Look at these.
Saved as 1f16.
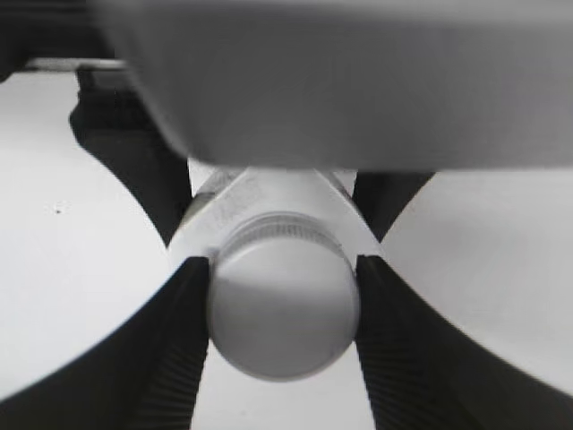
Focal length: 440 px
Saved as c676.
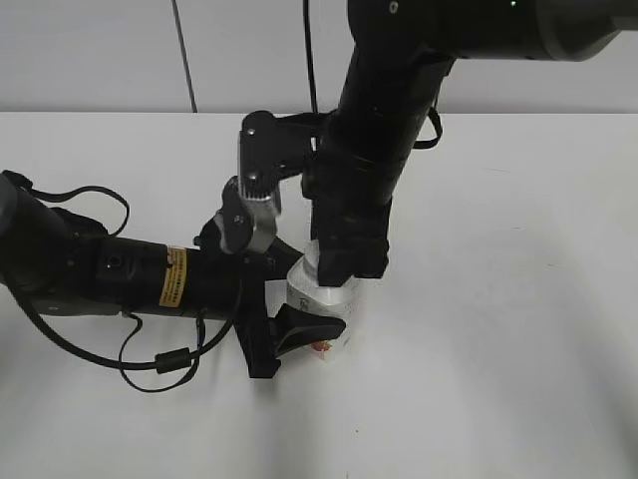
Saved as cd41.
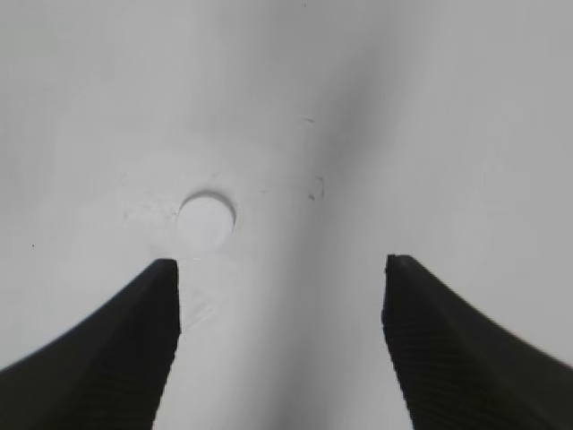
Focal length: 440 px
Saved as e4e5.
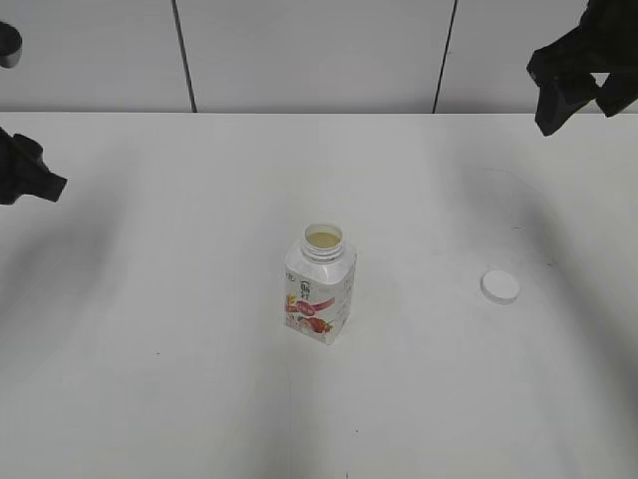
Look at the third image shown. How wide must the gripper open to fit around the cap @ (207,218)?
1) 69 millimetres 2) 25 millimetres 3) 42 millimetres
3
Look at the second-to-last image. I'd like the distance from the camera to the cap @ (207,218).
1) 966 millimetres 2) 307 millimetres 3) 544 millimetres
2
